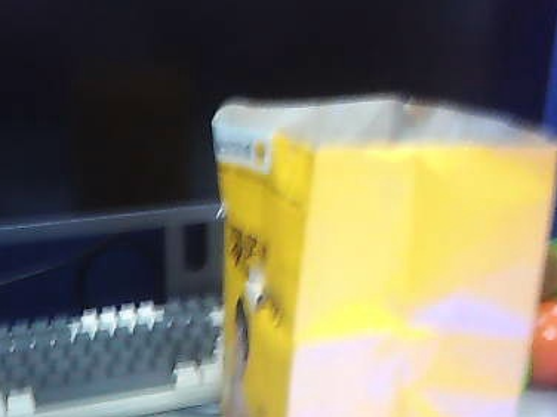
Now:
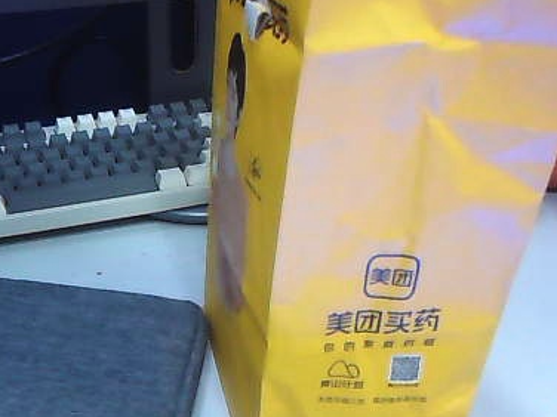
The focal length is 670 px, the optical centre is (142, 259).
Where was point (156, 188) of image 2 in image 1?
[172, 386]
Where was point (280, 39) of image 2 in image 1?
[275, 322]
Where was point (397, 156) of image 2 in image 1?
out of view
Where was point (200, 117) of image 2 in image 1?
[211, 316]
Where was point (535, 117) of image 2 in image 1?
[490, 388]
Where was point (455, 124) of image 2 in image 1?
[424, 394]
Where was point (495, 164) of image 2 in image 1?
out of view
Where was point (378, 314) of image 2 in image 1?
out of view
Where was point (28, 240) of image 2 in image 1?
out of view
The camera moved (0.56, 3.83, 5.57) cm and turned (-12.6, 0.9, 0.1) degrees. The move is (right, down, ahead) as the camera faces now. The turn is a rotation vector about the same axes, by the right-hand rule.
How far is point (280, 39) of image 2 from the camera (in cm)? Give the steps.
Same point in image 1: (275, 322)
Lens distortion: small
Without the rotation = (275, 322) rotated by (12.6, -0.9, -0.1) degrees = (264, 174)
Shift in y = 174 − 39 = 135 px
Pixels from centre = 174 − 259 = -85 px
Depth = (focal length × move down − pixels from centre × move ahead) / shift = (670 × 3.83 − (-85) × 5.57) / 135 = (2566.1 − (-473.45)) / 135 = 3039.55 / 135 = 22.5 cm
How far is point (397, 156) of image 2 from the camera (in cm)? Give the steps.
Same point in image 1: out of view, so can't triangulate
Depth ≈ 22.9 cm
